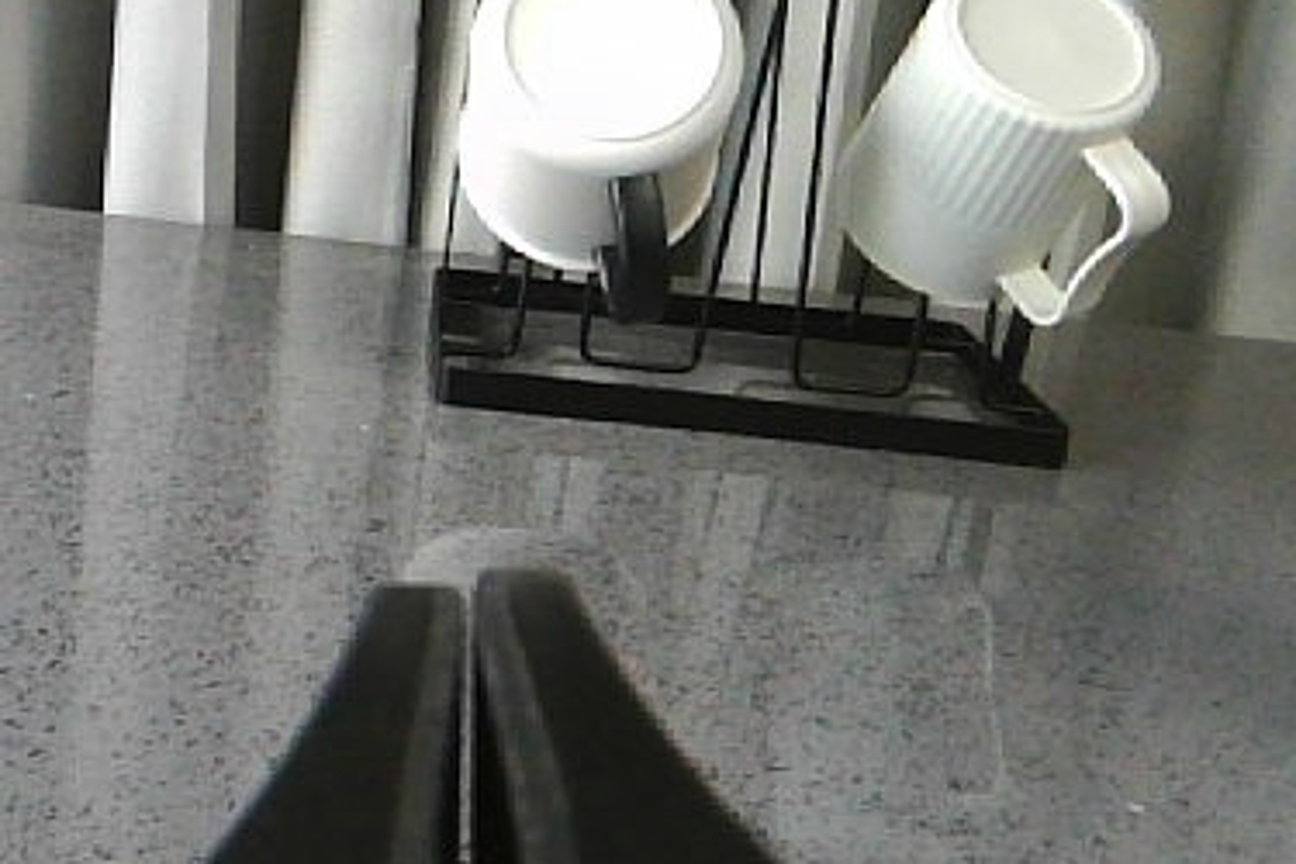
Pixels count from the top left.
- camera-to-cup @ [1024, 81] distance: 0.539 m.
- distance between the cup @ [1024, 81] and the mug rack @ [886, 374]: 0.163 m.
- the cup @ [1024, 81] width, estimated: 0.099 m.
